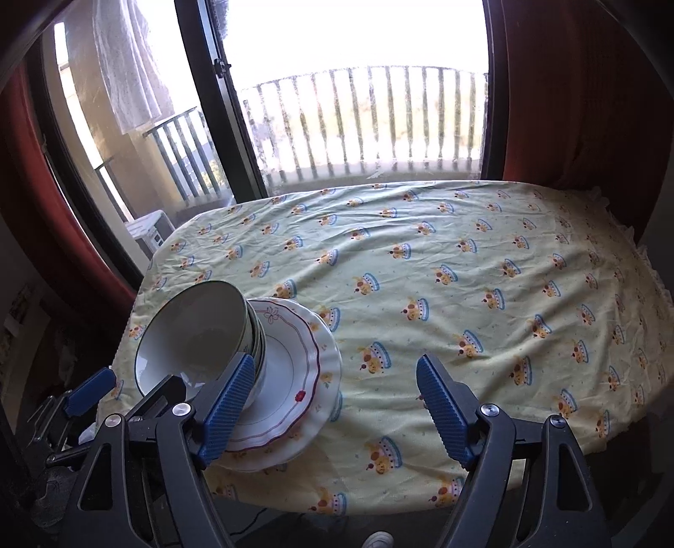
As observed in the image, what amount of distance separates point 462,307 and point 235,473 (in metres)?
0.341

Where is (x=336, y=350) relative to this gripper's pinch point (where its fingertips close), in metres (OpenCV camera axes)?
(0.000, 0.026, 0.131)

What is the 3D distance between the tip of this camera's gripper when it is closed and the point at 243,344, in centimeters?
8.0

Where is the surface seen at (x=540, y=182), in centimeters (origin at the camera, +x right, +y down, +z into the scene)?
(55.3, -28.6, 49.0)

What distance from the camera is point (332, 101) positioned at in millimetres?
573

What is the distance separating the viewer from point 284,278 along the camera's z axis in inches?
15.52

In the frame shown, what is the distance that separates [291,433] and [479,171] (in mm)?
865

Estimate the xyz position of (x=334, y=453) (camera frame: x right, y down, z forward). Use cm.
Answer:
(0.0, 16.6, 22.5)

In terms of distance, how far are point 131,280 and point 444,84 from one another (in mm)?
1521

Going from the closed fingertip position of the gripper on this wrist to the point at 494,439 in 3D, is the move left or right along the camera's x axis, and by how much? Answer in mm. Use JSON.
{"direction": "right", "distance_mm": 47}

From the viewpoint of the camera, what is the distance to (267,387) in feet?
0.843

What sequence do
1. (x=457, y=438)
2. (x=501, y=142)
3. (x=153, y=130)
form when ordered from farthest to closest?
(x=153, y=130) > (x=501, y=142) > (x=457, y=438)

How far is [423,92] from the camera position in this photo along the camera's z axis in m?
0.528

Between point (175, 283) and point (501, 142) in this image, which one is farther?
point (501, 142)

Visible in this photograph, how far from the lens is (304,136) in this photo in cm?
65.4

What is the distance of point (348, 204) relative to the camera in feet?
1.675

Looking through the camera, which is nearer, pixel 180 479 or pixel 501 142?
pixel 180 479

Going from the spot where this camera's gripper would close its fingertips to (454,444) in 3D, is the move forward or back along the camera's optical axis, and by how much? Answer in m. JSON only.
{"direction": "back", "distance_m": 0.059}

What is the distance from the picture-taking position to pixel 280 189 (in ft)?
2.578

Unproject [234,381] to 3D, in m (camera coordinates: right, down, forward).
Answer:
(-0.040, 0.037, 0.095)

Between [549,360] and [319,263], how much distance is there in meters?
0.363

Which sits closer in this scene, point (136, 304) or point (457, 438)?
point (457, 438)

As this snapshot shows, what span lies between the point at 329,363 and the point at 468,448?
195 mm

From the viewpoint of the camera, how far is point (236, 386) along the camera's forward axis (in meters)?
0.096

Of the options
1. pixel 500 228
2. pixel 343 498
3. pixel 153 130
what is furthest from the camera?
pixel 153 130

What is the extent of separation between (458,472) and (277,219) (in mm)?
519

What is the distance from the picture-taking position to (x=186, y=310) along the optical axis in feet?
0.745
